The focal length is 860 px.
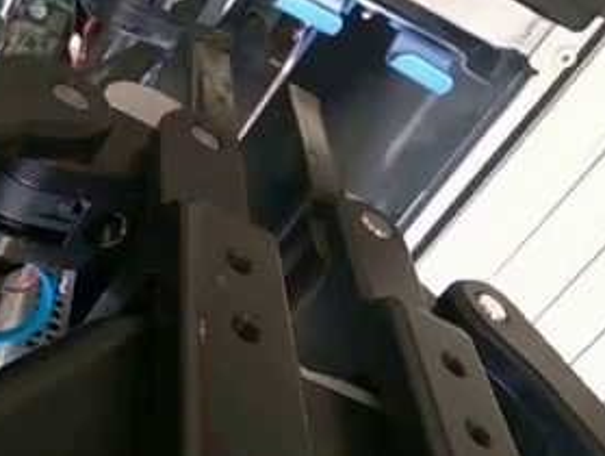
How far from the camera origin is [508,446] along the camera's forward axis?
9.4cm

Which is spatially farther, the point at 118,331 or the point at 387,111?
the point at 387,111

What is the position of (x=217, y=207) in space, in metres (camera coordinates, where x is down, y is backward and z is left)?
(-0.003, -0.109, 0.011)

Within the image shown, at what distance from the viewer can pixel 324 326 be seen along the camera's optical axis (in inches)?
4.72

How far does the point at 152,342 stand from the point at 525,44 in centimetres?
13.4

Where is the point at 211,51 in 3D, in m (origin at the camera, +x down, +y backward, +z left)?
(-0.031, -0.148, 0.016)

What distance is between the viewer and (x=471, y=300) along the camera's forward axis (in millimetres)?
125

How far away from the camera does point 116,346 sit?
86 millimetres

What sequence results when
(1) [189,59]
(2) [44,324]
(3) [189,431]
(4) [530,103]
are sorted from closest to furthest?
(3) [189,431], (1) [189,59], (4) [530,103], (2) [44,324]

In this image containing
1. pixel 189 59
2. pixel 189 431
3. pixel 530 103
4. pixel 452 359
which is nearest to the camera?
pixel 189 431

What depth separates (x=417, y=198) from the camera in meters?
0.23

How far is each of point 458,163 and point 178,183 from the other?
0.393ft

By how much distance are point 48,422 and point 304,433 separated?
23mm

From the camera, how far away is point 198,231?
9.9 cm

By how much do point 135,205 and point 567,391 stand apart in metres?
0.06

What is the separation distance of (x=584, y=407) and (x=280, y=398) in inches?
1.93

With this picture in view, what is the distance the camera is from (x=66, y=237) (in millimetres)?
116

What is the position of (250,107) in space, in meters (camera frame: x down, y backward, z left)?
(-0.030, -0.216, 0.013)

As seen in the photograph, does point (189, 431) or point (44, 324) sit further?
point (44, 324)

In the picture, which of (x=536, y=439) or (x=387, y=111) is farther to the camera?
(x=387, y=111)

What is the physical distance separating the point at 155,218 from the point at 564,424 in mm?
56

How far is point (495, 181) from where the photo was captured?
16.65 inches

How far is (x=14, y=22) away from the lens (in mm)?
329
